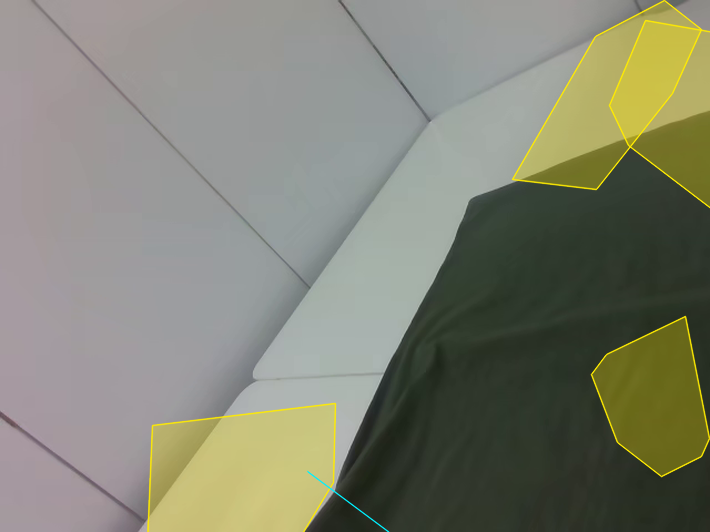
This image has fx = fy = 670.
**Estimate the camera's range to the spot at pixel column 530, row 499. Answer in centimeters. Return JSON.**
{"result_cm": 43}

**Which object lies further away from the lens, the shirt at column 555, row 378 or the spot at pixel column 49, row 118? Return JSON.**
{"result": "spot at pixel column 49, row 118"}

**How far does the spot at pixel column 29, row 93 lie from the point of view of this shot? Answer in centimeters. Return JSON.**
{"result_cm": 80}

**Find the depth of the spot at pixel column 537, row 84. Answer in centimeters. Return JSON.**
{"result_cm": 98}

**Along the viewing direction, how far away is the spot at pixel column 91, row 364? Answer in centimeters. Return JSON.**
{"result_cm": 83}

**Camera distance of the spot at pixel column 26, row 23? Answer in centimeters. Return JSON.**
{"result_cm": 81}

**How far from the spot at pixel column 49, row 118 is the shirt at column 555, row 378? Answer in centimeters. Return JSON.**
{"result_cm": 66}

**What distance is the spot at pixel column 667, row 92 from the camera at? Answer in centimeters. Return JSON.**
{"result_cm": 70}

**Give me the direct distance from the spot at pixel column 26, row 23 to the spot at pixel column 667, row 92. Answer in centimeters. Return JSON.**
{"result_cm": 73}

